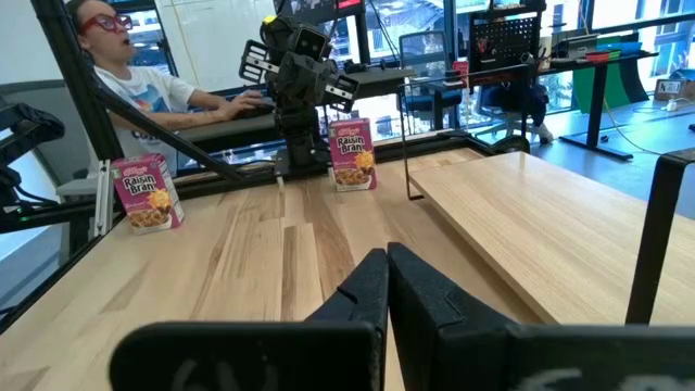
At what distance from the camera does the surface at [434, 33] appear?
339.5cm
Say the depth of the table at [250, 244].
51.1cm
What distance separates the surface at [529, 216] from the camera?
38.3cm
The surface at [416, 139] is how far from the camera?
85.8cm
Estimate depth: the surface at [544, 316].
25.9cm
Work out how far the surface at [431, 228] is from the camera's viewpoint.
48.4cm
